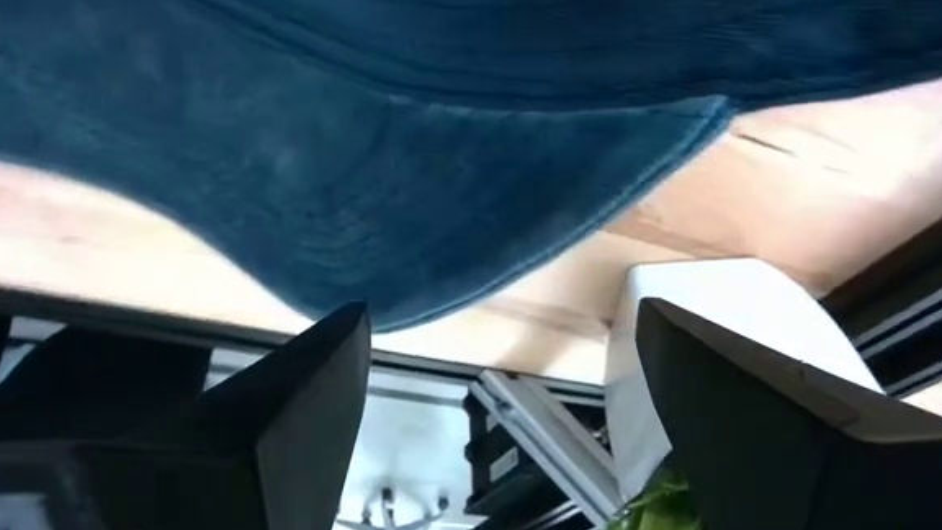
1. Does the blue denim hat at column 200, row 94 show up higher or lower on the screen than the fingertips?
In the photo, the blue denim hat at column 200, row 94 appears higher than the fingertips.
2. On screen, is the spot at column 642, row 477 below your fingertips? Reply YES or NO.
YES.
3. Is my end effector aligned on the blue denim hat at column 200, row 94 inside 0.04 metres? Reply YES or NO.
NO
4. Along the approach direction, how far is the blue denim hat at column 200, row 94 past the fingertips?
The blue denim hat at column 200, row 94: 3.8 centimetres.
